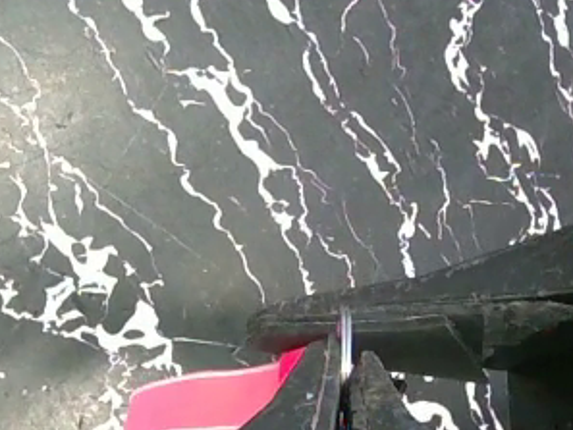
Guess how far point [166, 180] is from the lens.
Depth: 35.1 centimetres.
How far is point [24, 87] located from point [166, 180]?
Looks like 7.1 centimetres.
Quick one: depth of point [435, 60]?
Around 44.3 centimetres.
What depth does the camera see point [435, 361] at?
Looks like 18.1 centimetres.
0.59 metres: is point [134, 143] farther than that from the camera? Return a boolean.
false
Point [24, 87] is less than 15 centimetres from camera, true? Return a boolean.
false
